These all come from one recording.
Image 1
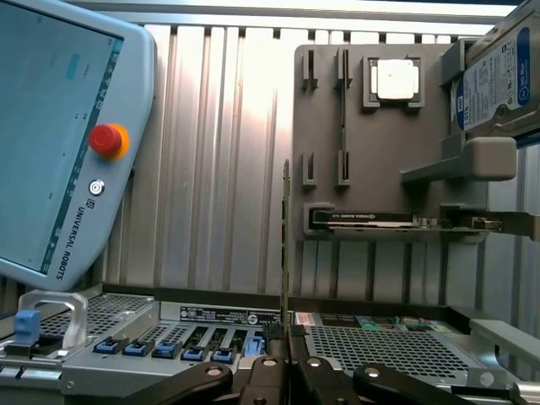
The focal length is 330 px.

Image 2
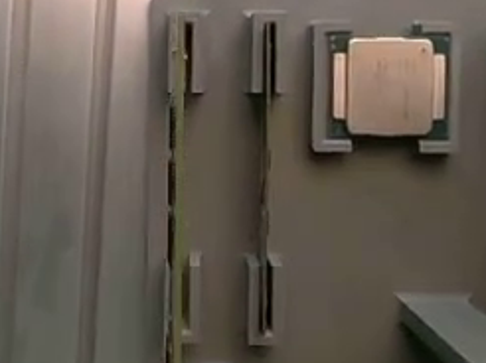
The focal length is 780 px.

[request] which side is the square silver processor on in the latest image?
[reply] Right
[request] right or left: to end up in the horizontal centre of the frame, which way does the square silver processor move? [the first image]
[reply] Left
